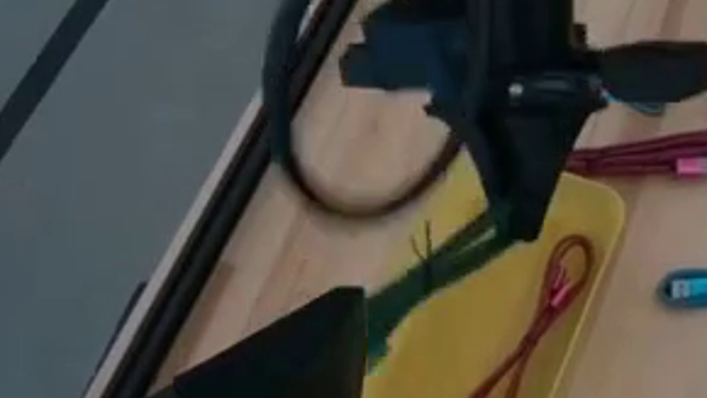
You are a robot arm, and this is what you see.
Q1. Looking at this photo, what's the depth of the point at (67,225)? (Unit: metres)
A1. 1.73 m

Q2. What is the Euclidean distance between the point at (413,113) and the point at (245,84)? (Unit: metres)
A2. 1.20 m

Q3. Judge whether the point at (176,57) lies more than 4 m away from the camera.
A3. No

